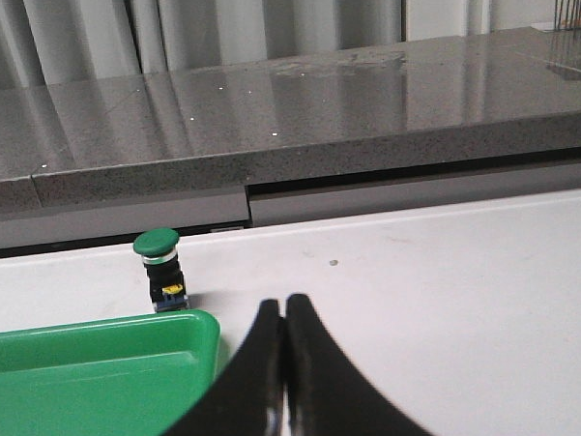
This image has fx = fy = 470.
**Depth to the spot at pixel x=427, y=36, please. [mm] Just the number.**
1074

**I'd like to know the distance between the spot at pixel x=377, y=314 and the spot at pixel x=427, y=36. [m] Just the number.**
0.864

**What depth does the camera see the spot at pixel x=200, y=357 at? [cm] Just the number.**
35.6

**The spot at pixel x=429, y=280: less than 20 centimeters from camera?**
no

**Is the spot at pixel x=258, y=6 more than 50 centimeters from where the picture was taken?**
yes

